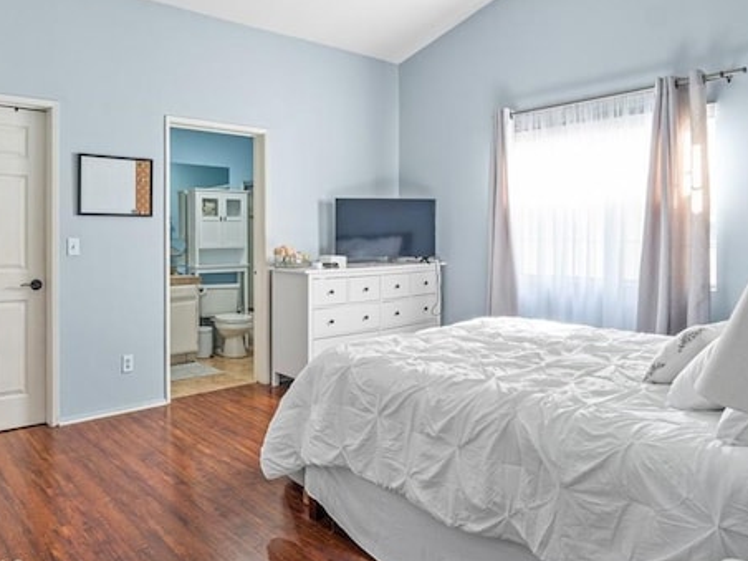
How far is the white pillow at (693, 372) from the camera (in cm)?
169.4
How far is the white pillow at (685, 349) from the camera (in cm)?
195.3
